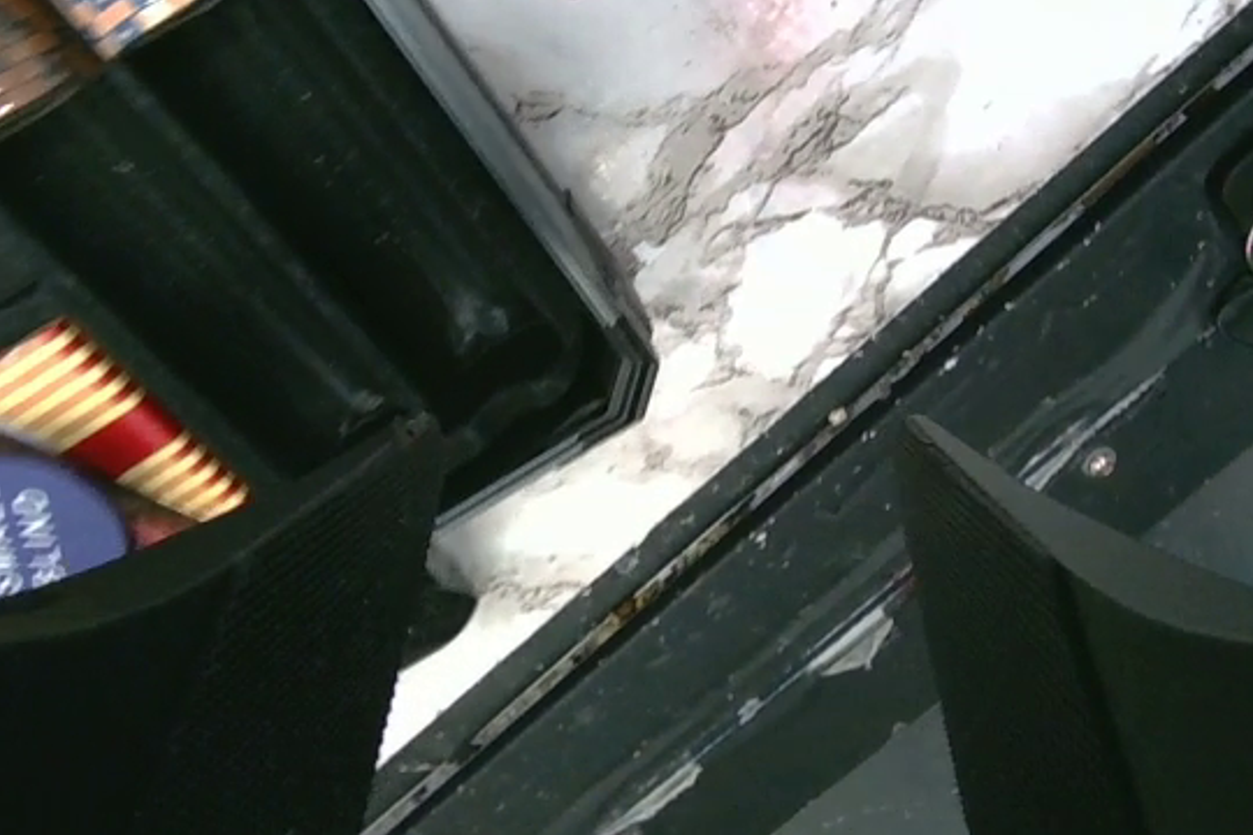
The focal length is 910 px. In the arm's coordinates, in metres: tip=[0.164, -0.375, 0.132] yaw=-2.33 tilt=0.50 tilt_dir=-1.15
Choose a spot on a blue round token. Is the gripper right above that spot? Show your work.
Blue round token: at (38, 527)
Spot straight below the gripper: (599, 224)
Offset right in the picture ≈ -0.141 m
Offset up in the picture ≈ -0.055 m
Picture right, in the arm's axes = (cos(yaw), sin(yaw)) = (cos(-2.33), sin(-2.33)) = (-0.688, -0.725)
Picture up, in the arm's axes = (-sin(yaw), cos(yaw)) = (0.725, -0.688)
Move = offset right × picture right + offset up × picture up = -0.141 × (-0.688, -0.725) + (-0.055) × (0.725, -0.688) = (0.057, 0.140) m
Goal = tip + move = (0.164, -0.375) + (0.057, 0.140) = (0.221, -0.235) m
Length of the move = √(0.057² + 0.140²) = 0.151 m
Lined up (within 0.02 m)? 0.151 ≥ 0.02, so no
